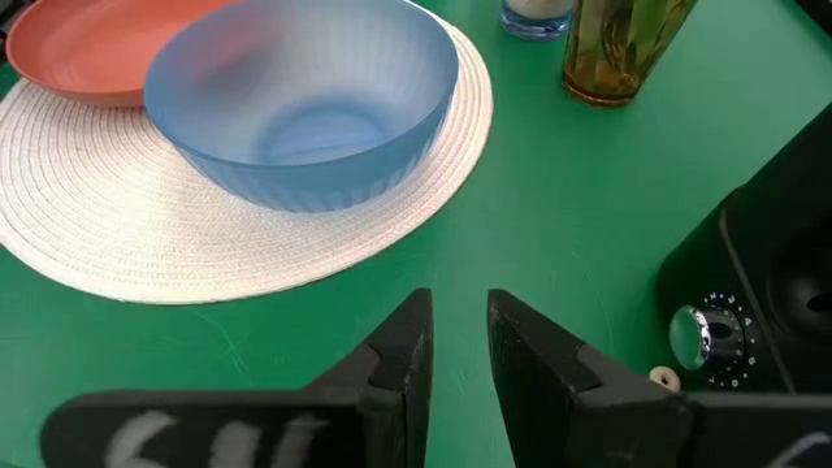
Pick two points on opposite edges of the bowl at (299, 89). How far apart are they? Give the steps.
True size ≈ 16.1 cm
Edge pixels: (147, 105), (447, 105)
Size in pixels = 447 - 147 = 300 px
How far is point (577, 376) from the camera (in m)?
0.063
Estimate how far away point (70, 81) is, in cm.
32.7
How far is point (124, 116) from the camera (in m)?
0.312
